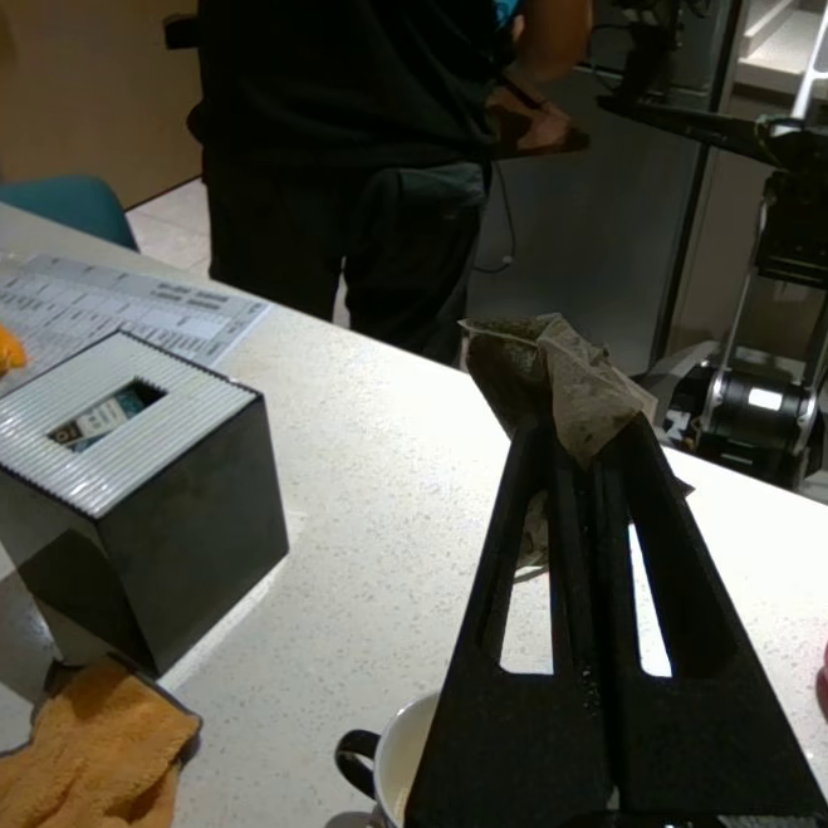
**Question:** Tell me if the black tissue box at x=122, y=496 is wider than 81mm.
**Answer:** yes

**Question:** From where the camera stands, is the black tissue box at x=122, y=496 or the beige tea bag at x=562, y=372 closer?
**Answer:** the beige tea bag

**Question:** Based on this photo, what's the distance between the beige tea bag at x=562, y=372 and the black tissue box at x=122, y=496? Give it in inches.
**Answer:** 15.9in

